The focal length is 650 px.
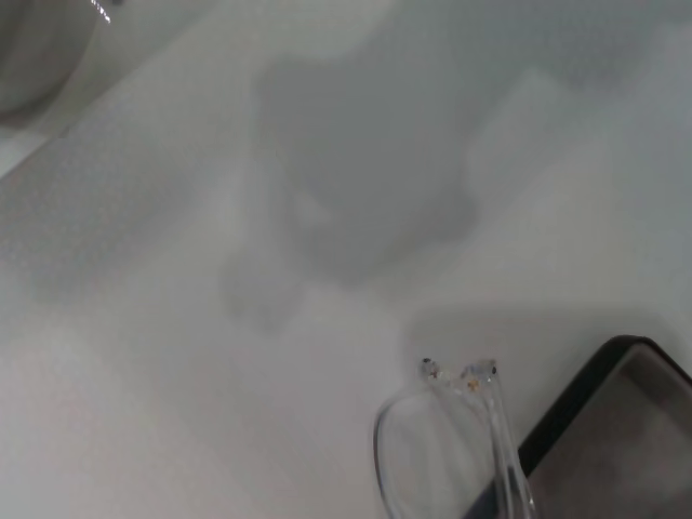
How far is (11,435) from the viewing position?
0.220 meters

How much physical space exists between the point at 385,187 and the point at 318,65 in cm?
5.1

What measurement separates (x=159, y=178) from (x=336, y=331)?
8.3 cm

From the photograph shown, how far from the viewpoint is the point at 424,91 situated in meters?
0.248

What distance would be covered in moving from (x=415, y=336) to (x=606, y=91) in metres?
0.124

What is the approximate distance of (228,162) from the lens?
9.21 inches

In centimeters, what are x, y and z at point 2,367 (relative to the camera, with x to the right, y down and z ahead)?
(-11.6, 3.5, 21.9)

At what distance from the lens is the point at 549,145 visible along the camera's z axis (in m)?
0.259

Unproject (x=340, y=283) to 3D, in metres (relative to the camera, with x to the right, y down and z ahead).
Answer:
(-0.005, 0.008, 0.242)

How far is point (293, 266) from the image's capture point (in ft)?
0.783

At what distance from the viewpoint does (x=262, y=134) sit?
0.775 feet

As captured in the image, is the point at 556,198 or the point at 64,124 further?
the point at 556,198

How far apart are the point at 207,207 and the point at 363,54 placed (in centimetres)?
8.1

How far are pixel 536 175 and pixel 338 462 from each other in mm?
133

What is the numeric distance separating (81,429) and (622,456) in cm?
20.0

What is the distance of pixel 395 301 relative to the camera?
24.7 centimetres

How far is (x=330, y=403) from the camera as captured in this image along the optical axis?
24.2cm

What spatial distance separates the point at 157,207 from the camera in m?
0.229

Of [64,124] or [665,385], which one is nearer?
[64,124]

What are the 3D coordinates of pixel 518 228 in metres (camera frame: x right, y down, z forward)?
(0.065, -0.013, 0.256)
